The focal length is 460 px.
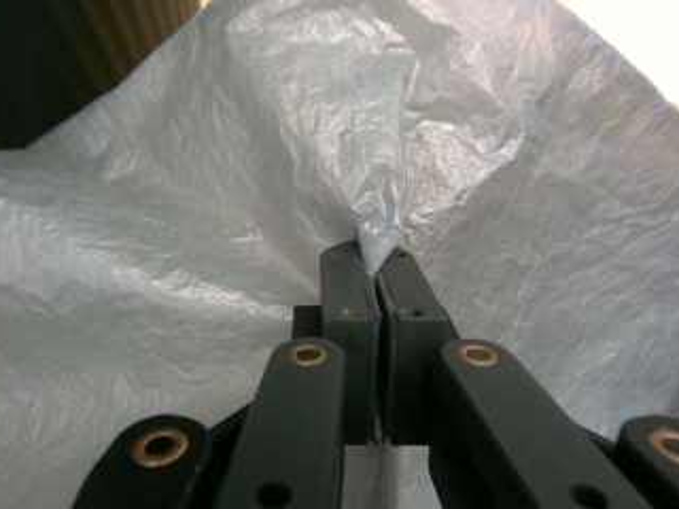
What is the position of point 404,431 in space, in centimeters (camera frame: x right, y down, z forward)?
(1.2, 3.2, 8.3)

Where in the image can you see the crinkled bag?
[192,244]

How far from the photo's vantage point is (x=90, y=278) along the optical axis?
156mm

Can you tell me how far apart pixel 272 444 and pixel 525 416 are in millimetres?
33

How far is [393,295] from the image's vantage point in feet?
0.294

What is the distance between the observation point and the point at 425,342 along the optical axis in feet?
0.269

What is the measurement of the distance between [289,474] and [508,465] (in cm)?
2.5

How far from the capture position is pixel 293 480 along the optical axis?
5.0 cm

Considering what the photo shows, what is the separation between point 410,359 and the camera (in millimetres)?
82

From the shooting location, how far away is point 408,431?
83 millimetres

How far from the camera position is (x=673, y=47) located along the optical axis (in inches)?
12.62

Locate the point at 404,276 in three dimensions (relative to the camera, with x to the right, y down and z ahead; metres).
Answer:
(0.014, 0.005, 0.098)

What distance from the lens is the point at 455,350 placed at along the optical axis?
2.99 inches
